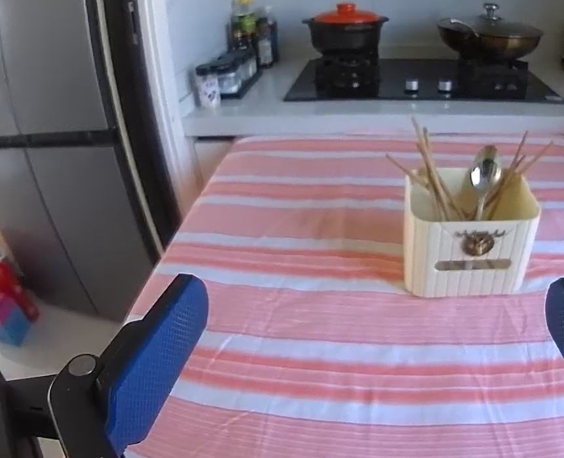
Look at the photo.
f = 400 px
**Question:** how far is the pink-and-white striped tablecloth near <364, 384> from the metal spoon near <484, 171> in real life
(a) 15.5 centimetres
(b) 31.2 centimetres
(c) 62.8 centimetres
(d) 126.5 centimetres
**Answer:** b

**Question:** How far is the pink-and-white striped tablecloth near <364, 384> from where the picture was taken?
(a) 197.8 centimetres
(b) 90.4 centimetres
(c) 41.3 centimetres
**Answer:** c

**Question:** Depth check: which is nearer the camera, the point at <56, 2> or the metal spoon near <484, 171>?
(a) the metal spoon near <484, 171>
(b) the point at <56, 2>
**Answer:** a

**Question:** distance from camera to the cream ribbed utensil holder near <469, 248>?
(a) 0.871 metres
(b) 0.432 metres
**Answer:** b

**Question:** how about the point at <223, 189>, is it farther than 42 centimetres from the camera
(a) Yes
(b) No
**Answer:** a

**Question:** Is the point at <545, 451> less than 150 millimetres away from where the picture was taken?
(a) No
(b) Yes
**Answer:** a

